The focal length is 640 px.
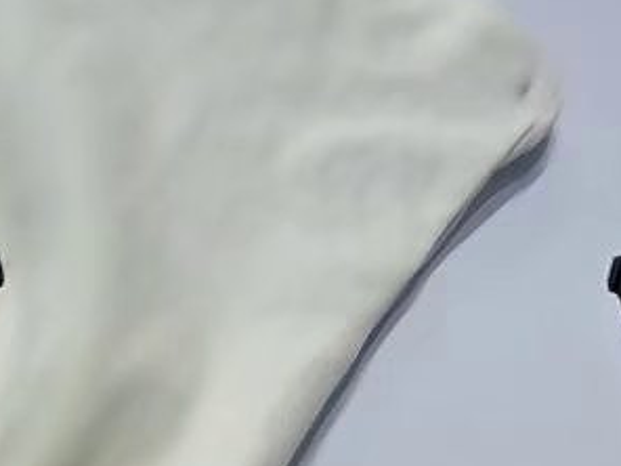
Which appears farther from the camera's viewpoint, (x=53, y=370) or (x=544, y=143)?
(x=544, y=143)

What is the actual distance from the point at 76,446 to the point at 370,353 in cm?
6.7

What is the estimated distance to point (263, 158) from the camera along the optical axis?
0.159m

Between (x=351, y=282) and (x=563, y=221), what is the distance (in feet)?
0.286

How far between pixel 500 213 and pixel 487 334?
4.1cm

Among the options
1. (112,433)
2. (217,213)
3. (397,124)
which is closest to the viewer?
(112,433)

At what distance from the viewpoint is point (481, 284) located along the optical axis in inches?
6.87

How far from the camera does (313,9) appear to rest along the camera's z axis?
191 millimetres

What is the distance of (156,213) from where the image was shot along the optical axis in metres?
0.138

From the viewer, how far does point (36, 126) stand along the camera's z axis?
0.135 metres

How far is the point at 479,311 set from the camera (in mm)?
170

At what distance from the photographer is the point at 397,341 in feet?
0.506

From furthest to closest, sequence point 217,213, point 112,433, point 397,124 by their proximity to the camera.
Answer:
point 397,124
point 217,213
point 112,433

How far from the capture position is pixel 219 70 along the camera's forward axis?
0.165 metres

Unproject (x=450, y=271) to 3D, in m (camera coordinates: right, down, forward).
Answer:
(0.038, 0.010, 0.171)

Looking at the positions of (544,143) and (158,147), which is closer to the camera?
(158,147)

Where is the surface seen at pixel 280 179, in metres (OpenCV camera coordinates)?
(-0.008, -0.013, 0.158)

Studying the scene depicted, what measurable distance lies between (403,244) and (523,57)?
103 mm

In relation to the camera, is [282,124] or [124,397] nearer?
[124,397]

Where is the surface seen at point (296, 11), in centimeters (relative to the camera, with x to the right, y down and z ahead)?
(-0.4, -6.5, 18.8)

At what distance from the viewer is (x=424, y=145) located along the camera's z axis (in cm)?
18.5

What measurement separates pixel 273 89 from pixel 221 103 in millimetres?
17

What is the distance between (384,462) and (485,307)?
55 millimetres
